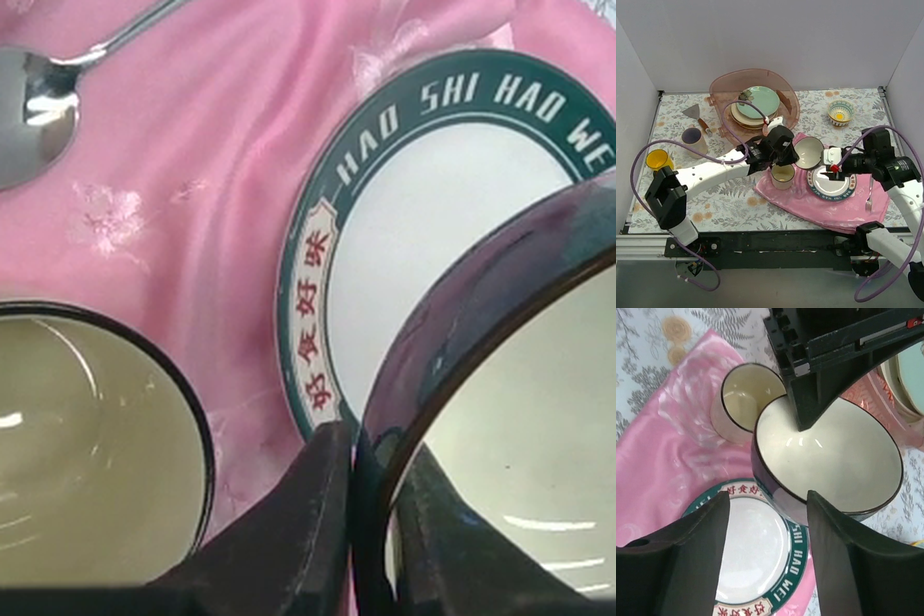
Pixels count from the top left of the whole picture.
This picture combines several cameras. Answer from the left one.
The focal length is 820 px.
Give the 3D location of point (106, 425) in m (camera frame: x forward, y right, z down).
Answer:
(0.265, -0.063, 0.038)

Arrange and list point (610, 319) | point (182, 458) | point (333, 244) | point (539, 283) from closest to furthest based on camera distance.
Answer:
1. point (539, 283)
2. point (610, 319)
3. point (182, 458)
4. point (333, 244)

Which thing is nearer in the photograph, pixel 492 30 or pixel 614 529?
pixel 614 529

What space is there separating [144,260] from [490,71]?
0.152 meters

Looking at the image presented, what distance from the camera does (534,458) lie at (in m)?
0.159

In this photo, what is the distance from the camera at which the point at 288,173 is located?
0.291 meters

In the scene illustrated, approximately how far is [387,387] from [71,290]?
17.1cm

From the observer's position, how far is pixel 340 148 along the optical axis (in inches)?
11.39

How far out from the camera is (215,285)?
0.936 ft

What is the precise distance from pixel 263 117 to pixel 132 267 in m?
0.069

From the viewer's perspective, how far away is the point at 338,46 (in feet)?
0.980

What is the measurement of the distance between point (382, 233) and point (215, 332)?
77 mm

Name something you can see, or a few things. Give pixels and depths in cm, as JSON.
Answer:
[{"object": "spoon", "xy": [44, 83], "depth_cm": 25.0}]

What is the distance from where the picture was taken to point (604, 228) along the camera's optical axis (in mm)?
106

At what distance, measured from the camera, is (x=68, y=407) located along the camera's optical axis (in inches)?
10.42

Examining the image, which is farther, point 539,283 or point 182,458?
point 182,458

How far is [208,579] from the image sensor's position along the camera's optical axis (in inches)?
3.17

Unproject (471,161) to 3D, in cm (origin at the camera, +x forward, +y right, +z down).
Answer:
(33.4, 6.7, -6.0)
